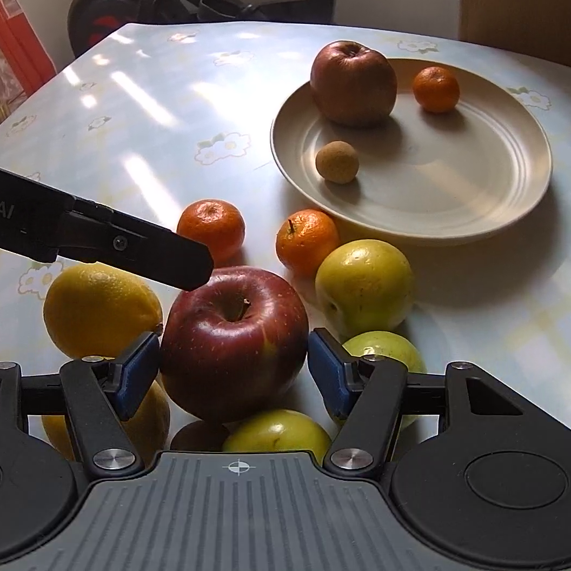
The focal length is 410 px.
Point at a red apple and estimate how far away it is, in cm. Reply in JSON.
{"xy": [234, 347], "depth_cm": 12.3}
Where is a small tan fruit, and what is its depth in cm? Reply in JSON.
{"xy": [337, 160], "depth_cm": 23.6}
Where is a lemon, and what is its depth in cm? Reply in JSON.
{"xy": [101, 309], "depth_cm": 17.9}
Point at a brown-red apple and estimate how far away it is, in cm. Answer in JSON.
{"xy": [353, 82], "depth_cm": 24.6}
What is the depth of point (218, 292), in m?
0.14
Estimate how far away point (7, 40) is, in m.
0.69
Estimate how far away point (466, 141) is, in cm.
24.8
